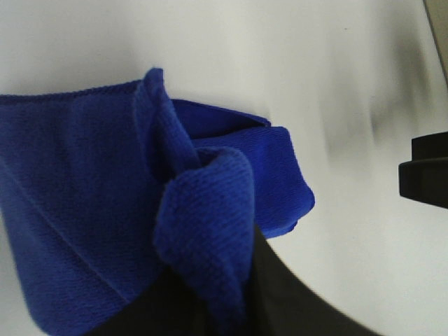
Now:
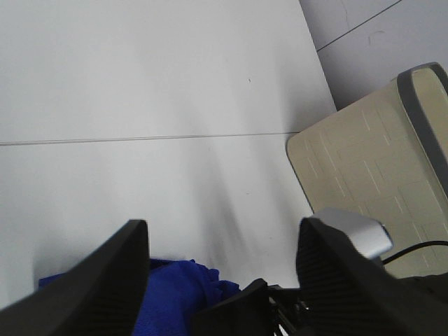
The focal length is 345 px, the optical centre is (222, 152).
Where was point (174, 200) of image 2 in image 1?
[231, 22]
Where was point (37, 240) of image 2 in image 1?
[19, 52]
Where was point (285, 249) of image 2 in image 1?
[395, 114]
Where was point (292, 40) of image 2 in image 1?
out of view
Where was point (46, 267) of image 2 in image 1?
[35, 91]
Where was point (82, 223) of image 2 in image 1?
[88, 37]
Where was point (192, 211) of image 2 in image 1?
[258, 42]
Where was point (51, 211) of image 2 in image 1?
[38, 12]
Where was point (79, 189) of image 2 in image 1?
out of view
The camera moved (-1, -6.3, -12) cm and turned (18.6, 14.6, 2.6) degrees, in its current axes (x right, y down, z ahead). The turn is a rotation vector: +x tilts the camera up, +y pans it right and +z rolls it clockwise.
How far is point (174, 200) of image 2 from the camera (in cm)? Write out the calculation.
In image 1: (231, 22)
Lens distortion: small
With the camera's turn undone = (231, 22) rotated by (-18.6, -14.6, -2.6) degrees = (140, 140)
Shift in y = 140 - 200 = -60 px
Pixels from centre = 140 - 152 = -12 px
Depth = (focal length * move down - pixels from centre * move ahead) / shift = (345 * (-6.3) - (-12) * (-12)) / (-60) = (-2173.5 - 144) / (-60) = -2317.5 / (-60) = 38.6 cm
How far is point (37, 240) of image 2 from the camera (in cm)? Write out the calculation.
In image 1: (19, 52)
Lens distortion: small
With the camera's turn undone = (19, 52) rotated by (-18.6, -14.6, -2.6) degrees = (-114, 172)
Shift in x = -114 - 37 = -151 px
Pixels from centre = -114 - 222 = -336 px
Depth = (focal length * move right - pixels from centre * move ahead) / shift = (345 * (-1) - (-336) * (-12)) / (-151) = (-345 - 4032) / (-151) = -4377 / (-151) = 29.0 cm
